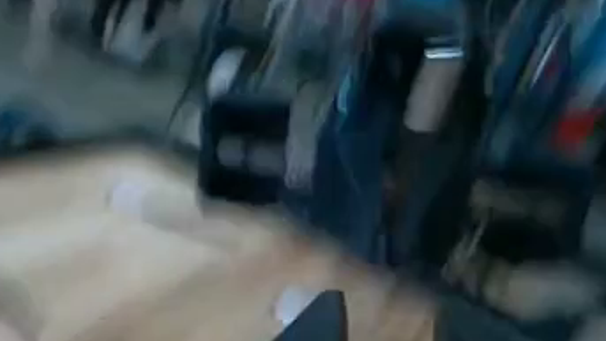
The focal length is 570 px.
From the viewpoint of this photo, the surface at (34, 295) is 40 centimeters away.
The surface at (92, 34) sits 449 centimeters from the camera.
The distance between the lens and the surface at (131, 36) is 445 centimeters.
